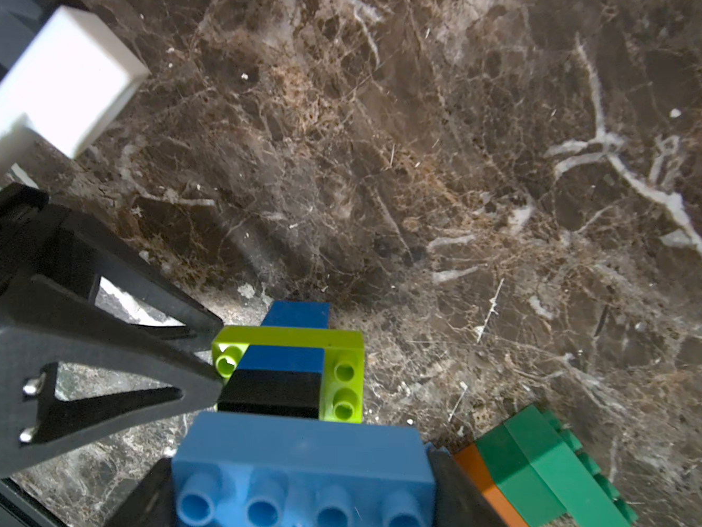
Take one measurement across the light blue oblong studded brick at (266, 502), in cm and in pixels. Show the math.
True size ≈ 6.1 cm
Endpoints: (175, 495), (433, 517)
Size in pixels = √((433 − 175)² + (517 − 495)²) = 259 px
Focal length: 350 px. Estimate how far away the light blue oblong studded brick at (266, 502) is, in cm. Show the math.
Distance = focal length × true size / size in pixels = 350 × 6.1 / 259 = 8.2 cm
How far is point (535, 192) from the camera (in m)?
0.177
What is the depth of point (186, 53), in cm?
18.0
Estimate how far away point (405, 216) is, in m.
0.186
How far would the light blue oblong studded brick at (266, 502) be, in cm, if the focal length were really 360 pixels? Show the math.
Distance = focal length × true size / size in pixels = 360 × 6.1 / 259 = 8.5 cm
